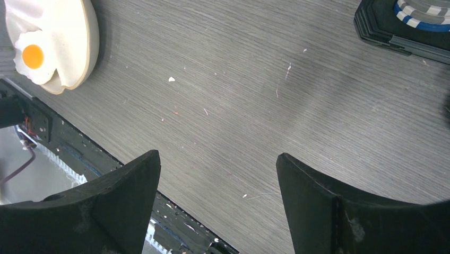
- the cream divided plate @ column 65, row 18 lateral side: Left.
- the fried egg @ column 35, row 61 left/right from fingers: Left 0.31 metres.
